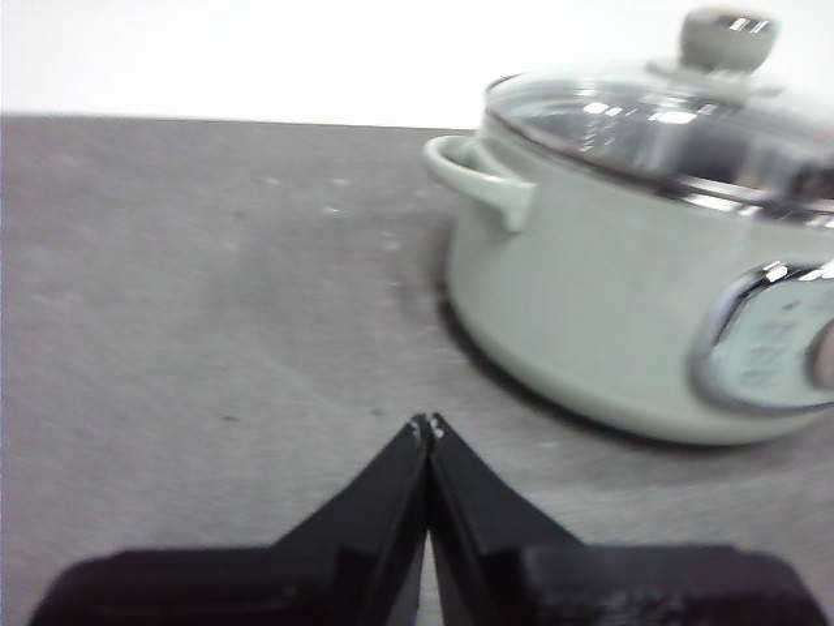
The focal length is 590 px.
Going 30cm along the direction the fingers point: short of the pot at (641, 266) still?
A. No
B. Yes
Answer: A.
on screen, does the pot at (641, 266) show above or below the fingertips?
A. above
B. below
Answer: A.
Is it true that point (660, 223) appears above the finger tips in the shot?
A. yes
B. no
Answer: A.
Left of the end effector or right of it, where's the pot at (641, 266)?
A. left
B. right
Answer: B.
